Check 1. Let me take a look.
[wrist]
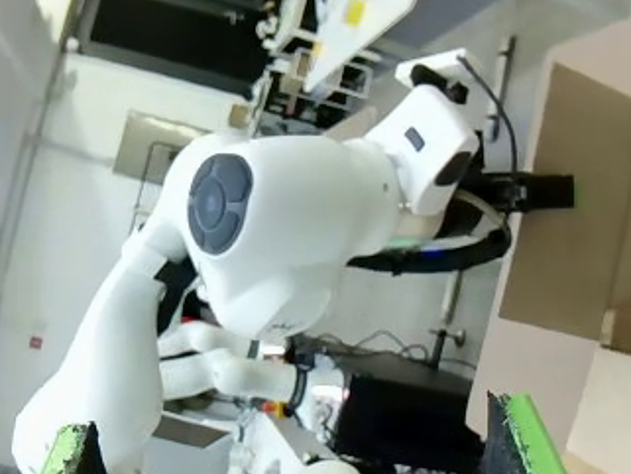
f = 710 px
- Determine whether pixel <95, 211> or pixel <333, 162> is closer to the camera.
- Between pixel <95, 211> and pixel <333, 162>, the lens is nearest to pixel <333, 162>.
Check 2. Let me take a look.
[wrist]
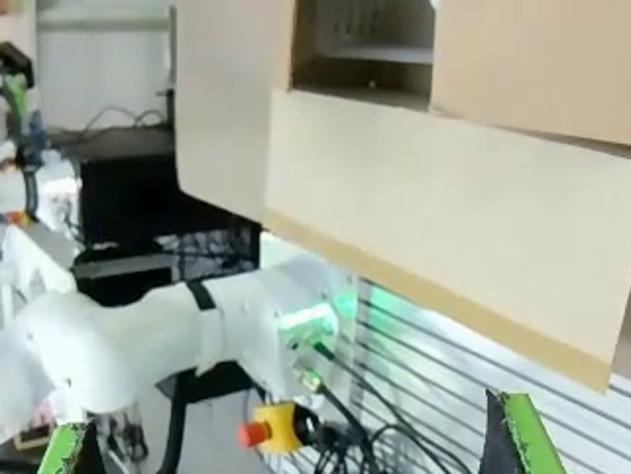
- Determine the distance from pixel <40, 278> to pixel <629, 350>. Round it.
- A straight line from pixel <40, 278> to pixel <629, 350> would be 5 feet long.
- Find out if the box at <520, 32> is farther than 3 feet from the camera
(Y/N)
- N
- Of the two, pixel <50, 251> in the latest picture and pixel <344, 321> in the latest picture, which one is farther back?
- Comparing how far pixel <50, 251> in the latest picture and pixel <344, 321> in the latest picture are from the camera, the farther is pixel <50, 251> in the latest picture.
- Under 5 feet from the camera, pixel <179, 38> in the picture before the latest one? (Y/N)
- N
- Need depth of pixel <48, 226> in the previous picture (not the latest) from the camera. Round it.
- The distance from the camera to pixel <48, 226> in the previous picture (not the latest) is 10 feet.
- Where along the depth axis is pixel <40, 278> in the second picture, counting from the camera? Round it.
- The scene depth at pixel <40, 278> in the second picture is 5 feet.
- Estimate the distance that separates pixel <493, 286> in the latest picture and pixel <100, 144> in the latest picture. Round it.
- As the crow flies, pixel <493, 286> in the latest picture to pixel <100, 144> in the latest picture is 4 feet.
